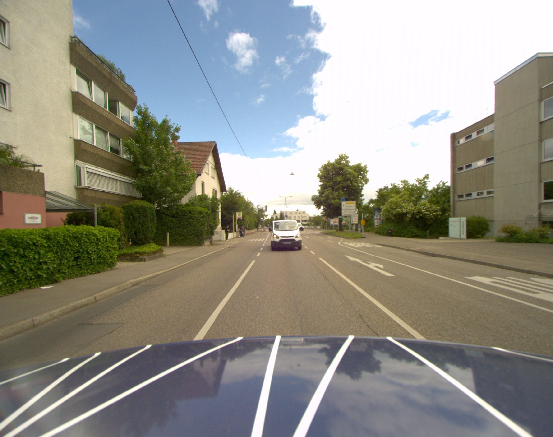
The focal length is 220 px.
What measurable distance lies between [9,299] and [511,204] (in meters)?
31.0

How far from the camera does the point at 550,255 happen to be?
1047 centimetres

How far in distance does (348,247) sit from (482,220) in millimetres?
11872

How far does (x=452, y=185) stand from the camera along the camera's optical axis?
2592 cm

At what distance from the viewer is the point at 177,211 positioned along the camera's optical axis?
57.9 ft

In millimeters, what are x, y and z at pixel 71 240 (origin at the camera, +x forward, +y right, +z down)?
(6447, -6077, 663)

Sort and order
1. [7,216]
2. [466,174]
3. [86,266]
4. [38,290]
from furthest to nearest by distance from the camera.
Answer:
1. [466,174]
2. [7,216]
3. [86,266]
4. [38,290]

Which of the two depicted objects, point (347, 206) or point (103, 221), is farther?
point (347, 206)

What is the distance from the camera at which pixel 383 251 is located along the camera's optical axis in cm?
1593

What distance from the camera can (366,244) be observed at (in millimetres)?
21448

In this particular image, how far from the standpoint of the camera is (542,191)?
17286 millimetres

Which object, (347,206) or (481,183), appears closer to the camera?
(481,183)

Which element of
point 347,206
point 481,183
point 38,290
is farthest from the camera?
point 347,206

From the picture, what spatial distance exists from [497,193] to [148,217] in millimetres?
29406

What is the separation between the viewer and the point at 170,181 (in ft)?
54.5

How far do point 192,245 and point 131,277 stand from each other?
1001 cm

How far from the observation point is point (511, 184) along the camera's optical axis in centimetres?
1937

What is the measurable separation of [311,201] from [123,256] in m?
35.6

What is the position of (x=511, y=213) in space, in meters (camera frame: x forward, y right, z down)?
(19.30, 21.22, -0.40)

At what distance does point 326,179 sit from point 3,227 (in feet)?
137

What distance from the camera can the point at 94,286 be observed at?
6.08 meters

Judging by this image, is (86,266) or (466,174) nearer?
(86,266)

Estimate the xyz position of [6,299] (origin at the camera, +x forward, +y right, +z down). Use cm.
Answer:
(482, -604, 181)
